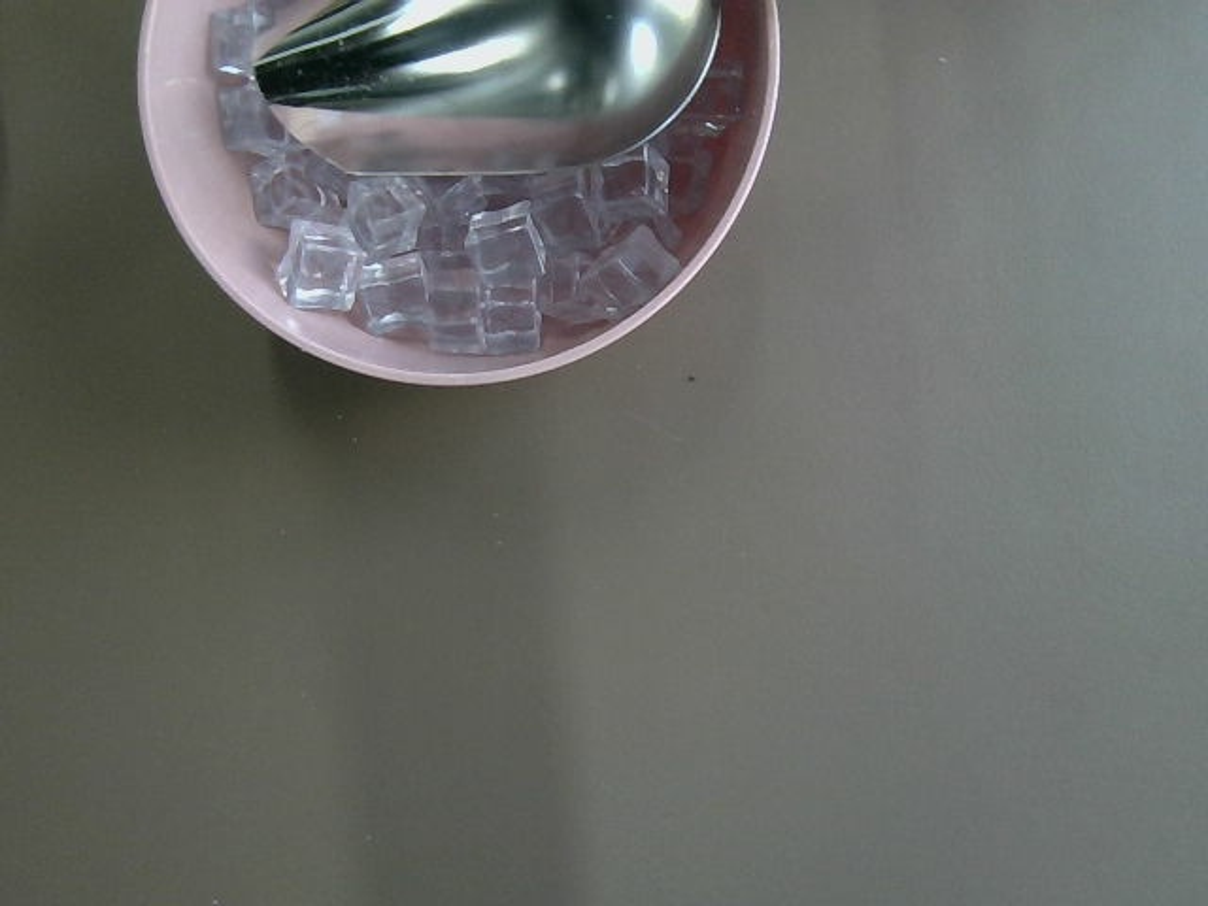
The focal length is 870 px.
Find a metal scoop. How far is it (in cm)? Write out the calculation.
Pixel: (391, 85)
Edge pixels: (261, 86), (695, 86)
Size in pixels = 695 - 261 = 434 px
Actual size ~ 14.0 cm
Distance from the camera = focal length * actual size / size in pixels = 870 * 14.0 / 434 = 28.1 cm
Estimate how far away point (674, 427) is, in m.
0.36
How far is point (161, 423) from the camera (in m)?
0.37
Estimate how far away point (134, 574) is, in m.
0.37
